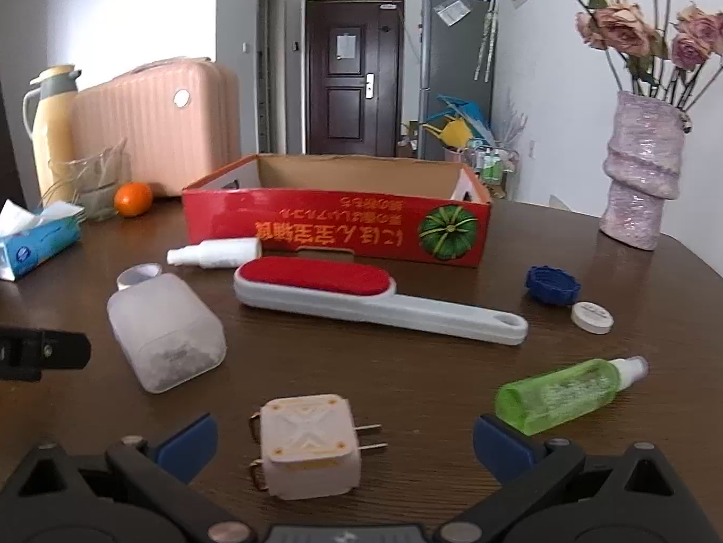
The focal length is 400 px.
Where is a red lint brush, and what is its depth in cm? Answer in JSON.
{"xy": [356, 292], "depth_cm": 28.8}
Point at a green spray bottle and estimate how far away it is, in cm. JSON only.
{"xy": [568, 393], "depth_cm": 19.7}
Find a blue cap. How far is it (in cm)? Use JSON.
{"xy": [552, 285], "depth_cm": 32.5}
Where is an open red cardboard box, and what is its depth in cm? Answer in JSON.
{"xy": [335, 226], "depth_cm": 38.7}
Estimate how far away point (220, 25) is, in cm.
213.9
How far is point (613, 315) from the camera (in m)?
0.321
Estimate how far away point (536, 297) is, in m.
0.334
